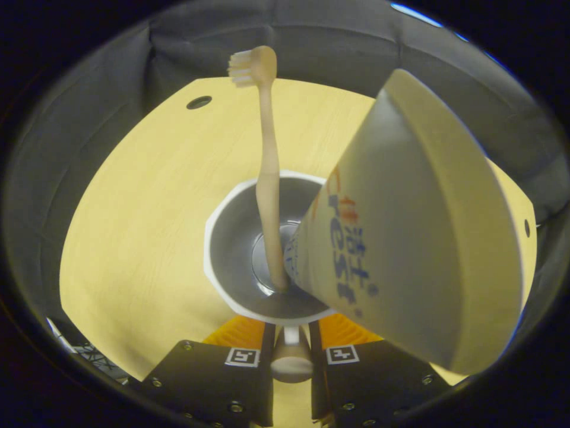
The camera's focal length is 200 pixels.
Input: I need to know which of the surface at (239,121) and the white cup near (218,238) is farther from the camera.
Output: The surface at (239,121)
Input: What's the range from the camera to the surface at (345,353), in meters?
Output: 0.06 meters
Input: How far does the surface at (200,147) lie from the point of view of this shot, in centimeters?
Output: 23 centimeters
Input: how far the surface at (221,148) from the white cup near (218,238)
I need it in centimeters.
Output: 17 centimeters
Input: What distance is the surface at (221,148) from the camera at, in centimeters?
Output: 23 centimeters
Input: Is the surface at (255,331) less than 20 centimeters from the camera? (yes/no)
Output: Yes
